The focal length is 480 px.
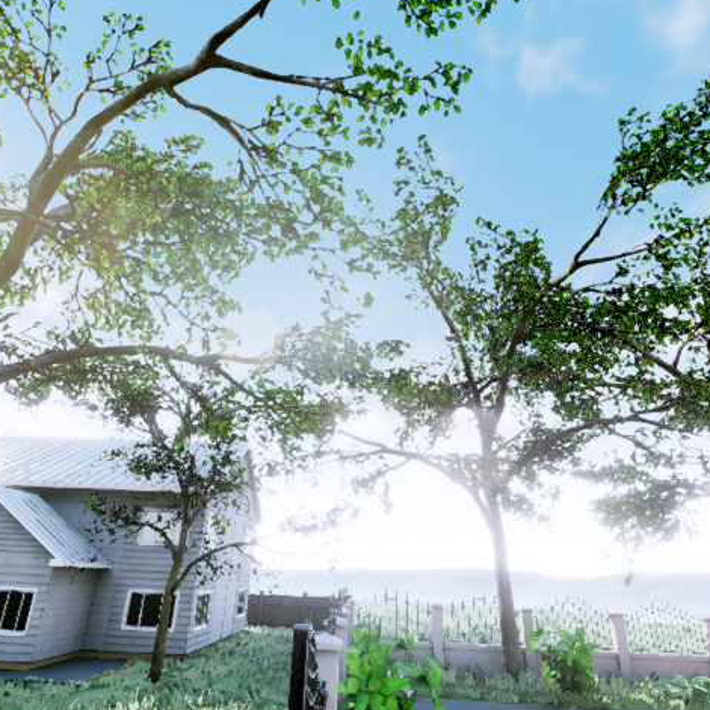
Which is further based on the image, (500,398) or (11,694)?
(500,398)

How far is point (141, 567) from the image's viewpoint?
17.9m

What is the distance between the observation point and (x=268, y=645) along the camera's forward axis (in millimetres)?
21304

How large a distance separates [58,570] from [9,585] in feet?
4.68

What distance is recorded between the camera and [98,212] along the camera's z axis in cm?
887

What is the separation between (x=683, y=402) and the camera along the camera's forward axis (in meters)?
16.8

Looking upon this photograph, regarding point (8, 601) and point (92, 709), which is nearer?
point (92, 709)

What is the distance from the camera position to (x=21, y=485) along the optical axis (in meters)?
18.7

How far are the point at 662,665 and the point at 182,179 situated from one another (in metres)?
21.9

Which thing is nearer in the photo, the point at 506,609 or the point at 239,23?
the point at 239,23

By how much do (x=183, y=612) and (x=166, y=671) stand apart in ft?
8.09

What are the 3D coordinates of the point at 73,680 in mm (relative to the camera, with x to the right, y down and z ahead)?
(-7864, 9098, 12671)

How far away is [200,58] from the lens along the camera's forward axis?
26.3 ft

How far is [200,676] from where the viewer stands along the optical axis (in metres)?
14.0

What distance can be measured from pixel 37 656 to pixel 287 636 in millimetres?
12774

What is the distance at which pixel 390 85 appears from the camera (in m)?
7.40

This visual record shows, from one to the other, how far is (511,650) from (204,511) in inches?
487

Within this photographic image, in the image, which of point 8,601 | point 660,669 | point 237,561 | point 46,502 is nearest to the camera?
point 8,601

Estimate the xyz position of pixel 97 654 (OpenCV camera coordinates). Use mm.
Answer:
(-9380, 10937, 16615)

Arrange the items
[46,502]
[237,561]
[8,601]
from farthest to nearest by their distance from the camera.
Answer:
[237,561], [46,502], [8,601]

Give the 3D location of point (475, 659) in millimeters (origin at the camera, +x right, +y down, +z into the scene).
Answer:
(4330, 11063, 16848)

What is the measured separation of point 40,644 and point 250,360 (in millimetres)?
12329

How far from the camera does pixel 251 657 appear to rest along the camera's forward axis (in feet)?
59.3
